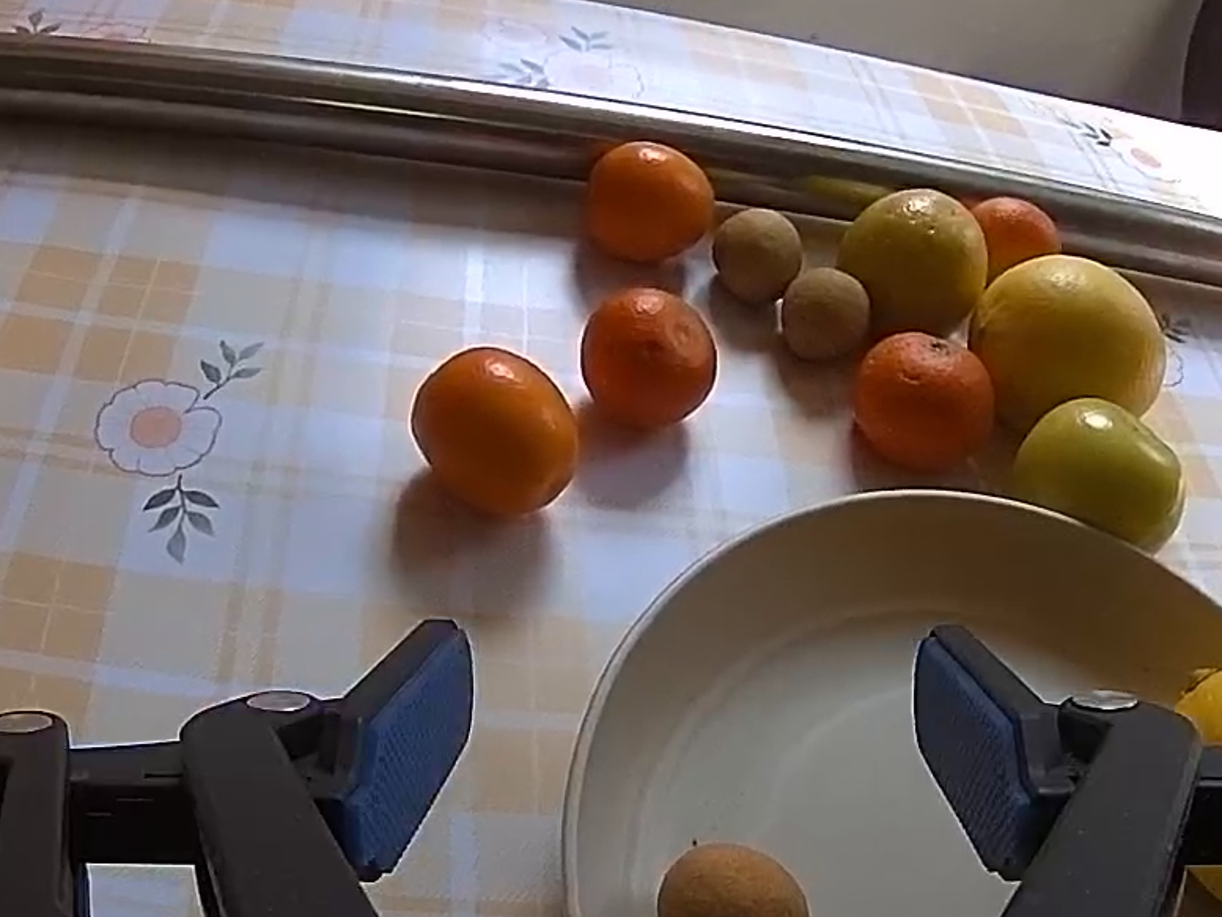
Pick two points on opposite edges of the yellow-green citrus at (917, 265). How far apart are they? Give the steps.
Actual size ≈ 4.1 cm
Edges: (867, 294), (982, 229)
Size in pixels = sqrt((982 - 867)^2 + (294 - 229)^2) = 132 px
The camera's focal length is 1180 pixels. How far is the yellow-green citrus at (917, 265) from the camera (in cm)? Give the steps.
Depth = focal length * actual size / size in pixels = 1180 * 4.1 / 132 = 36.7 cm
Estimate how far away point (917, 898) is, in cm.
22.3
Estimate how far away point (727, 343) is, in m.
0.343
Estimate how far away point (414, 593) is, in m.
0.252
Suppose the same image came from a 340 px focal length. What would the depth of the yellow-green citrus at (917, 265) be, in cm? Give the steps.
Depth = focal length * actual size / size in pixels = 340 * 4.1 / 132 = 10.6 cm
